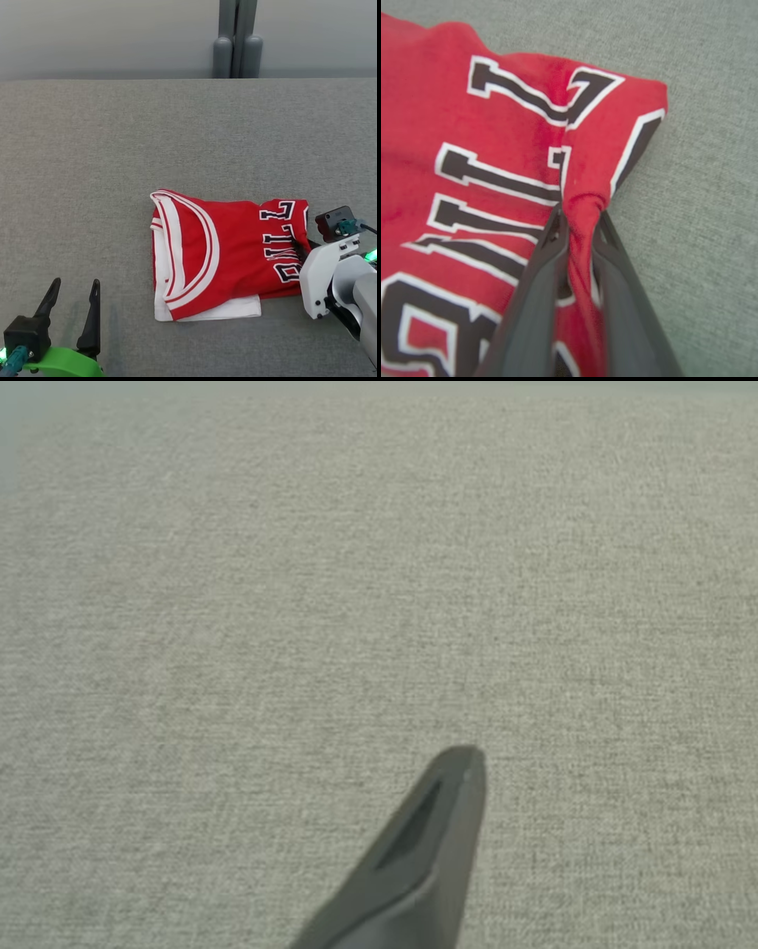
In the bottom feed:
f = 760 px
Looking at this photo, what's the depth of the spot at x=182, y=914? 176 mm
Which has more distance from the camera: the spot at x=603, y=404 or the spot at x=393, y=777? The spot at x=603, y=404
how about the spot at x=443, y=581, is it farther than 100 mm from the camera Yes
